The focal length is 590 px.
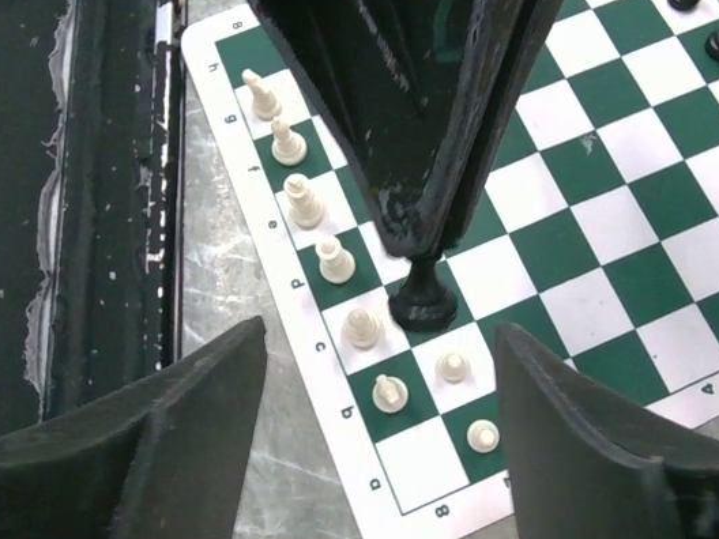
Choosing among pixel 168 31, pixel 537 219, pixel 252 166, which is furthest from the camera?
pixel 168 31

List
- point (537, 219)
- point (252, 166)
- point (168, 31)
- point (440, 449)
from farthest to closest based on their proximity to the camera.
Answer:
point (168, 31) > point (252, 166) > point (537, 219) > point (440, 449)

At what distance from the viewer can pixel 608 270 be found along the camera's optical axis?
1.015 feet

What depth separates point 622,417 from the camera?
8.4 cm

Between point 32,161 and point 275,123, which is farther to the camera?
point 32,161

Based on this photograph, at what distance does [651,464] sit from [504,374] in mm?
75

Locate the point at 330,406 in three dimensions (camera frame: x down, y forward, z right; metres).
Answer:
(0.070, 0.307, -0.014)

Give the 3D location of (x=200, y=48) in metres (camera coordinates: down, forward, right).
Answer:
(-0.137, 0.371, -0.098)

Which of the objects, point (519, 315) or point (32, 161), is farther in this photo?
point (32, 161)

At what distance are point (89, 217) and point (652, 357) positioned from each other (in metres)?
0.32

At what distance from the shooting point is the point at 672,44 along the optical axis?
0.34 meters

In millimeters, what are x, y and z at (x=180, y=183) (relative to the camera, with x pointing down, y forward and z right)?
(-50, 351, -103)

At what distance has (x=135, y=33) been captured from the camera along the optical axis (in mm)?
379

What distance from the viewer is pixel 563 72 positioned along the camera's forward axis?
1.122 ft

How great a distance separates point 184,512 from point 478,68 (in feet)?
0.31

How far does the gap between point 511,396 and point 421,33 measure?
0.08 m

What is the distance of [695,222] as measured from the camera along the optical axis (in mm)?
311

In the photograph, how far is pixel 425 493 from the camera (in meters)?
0.29

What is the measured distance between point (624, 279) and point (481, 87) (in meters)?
0.23

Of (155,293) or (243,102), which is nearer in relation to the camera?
(155,293)

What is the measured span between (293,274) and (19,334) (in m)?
0.15

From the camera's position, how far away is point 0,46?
0.38 m

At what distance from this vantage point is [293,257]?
330 millimetres
